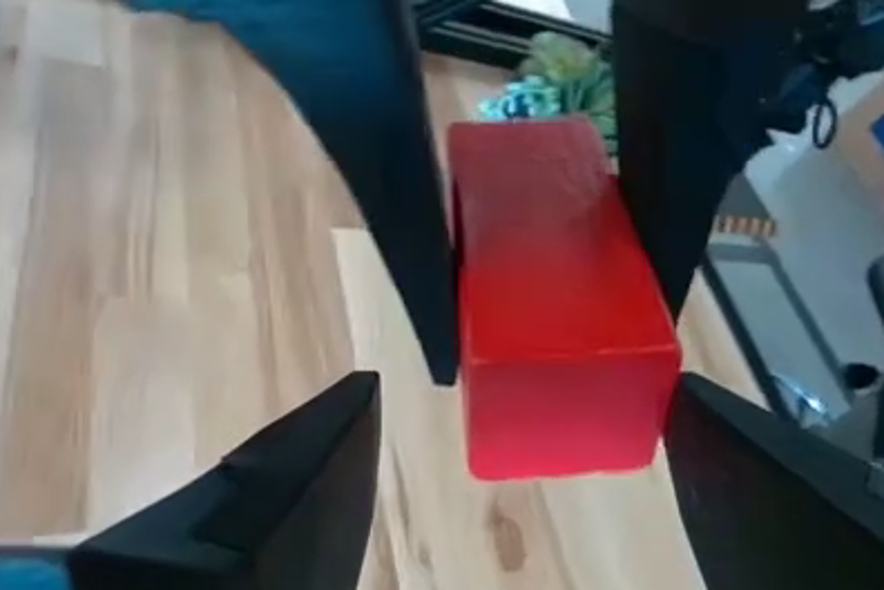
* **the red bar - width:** 2.8 cm
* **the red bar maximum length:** 6.2 cm
